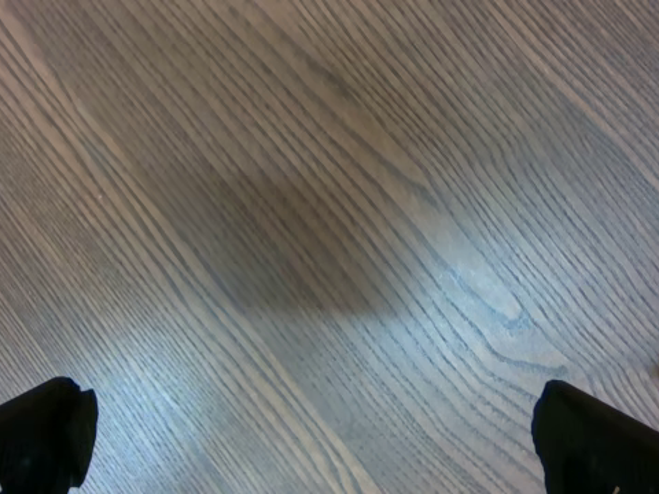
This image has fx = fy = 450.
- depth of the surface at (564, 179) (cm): 24.0
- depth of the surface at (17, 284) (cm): 25.4
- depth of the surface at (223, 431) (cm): 25.7
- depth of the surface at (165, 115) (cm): 24.4
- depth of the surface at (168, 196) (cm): 24.8
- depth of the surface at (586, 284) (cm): 24.3
